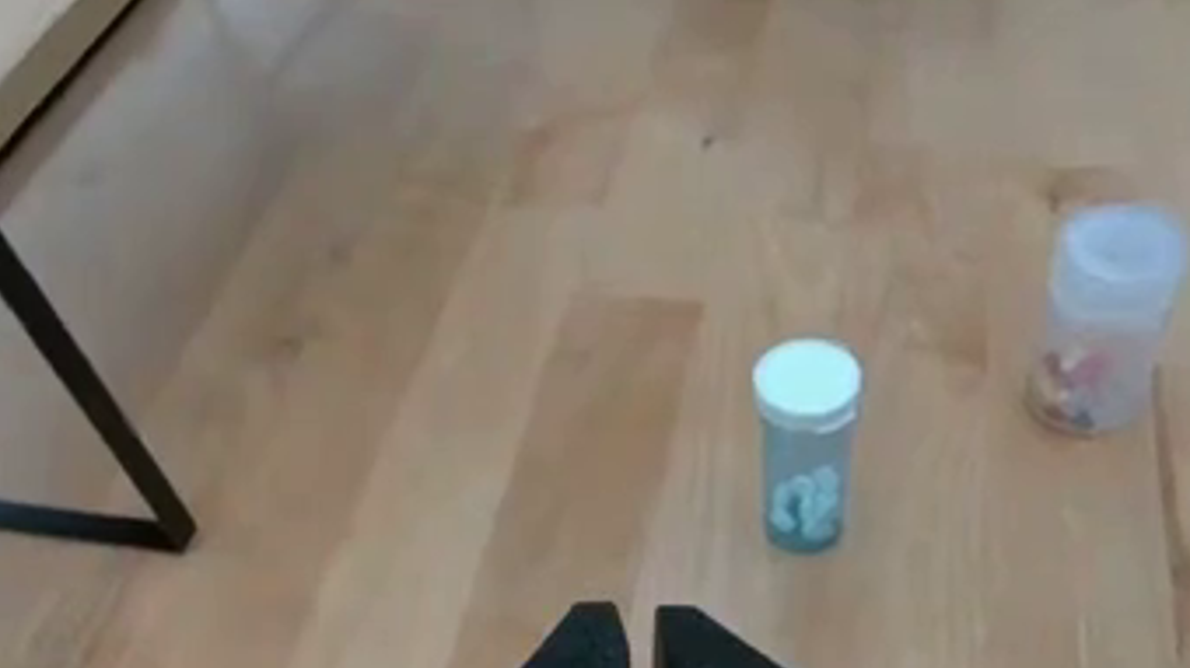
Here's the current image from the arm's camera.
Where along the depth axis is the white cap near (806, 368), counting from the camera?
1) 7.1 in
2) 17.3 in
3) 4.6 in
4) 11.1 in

4) 11.1 in

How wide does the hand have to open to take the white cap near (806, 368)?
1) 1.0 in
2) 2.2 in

1) 1.0 in

